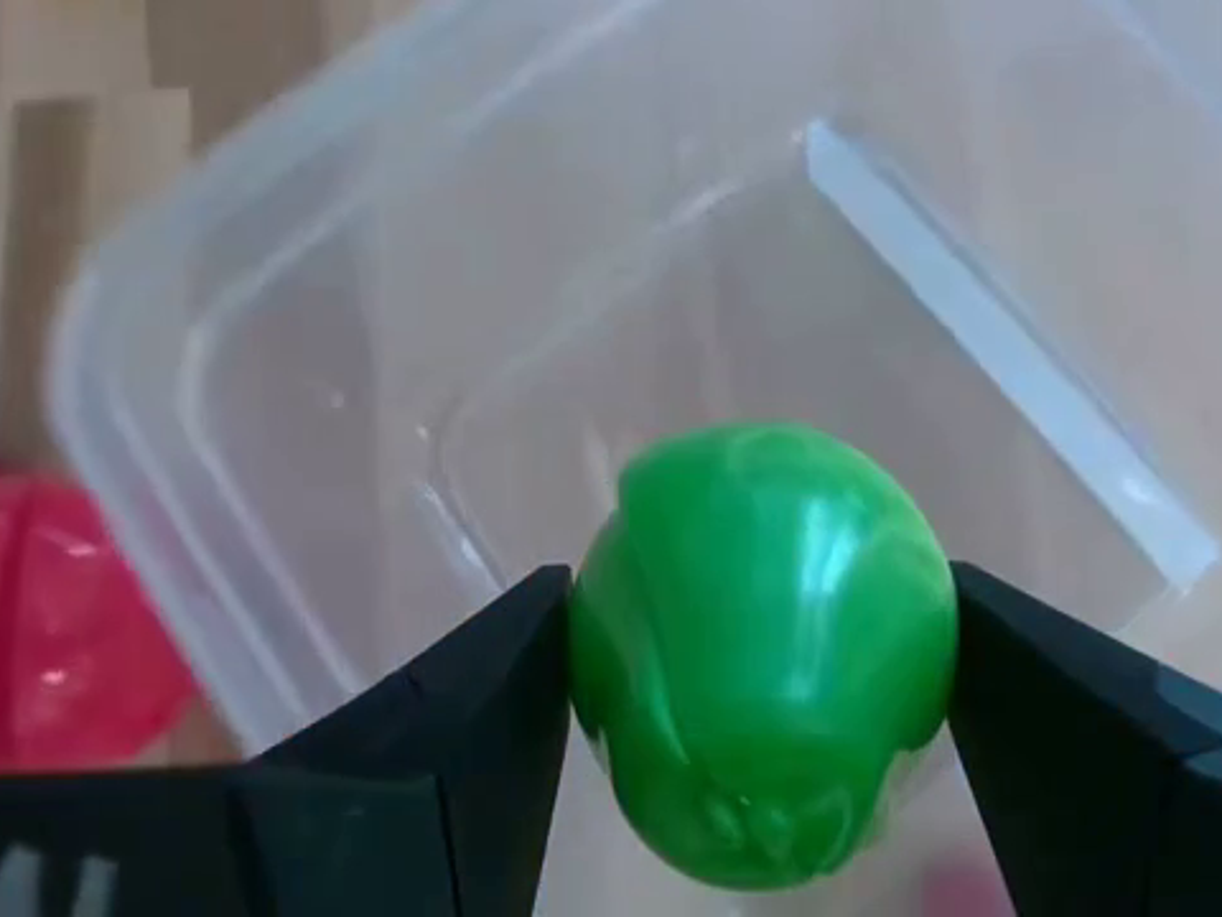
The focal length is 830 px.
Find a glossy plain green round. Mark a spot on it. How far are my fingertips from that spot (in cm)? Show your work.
Where the fingertips would meet: pixel (763, 601), depth ≈ 10.9 cm
Glossy plain green round: pixel (765, 653), depth ≈ 7.8 cm
Forward = object depth − fingertip depth = 7.8 − 10.9 = -3.1 cm
Right of the fingertips ≈ -0.3 cm
Down from the fingertips ≈ 0.0 cm
Total distance = √(forward² + right² + down²) = √((-3.1)² + (-0.3)² + 0.0²) = 3.1 cm
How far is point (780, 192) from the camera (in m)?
0.181
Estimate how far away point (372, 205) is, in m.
0.185
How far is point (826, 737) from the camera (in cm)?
7.7
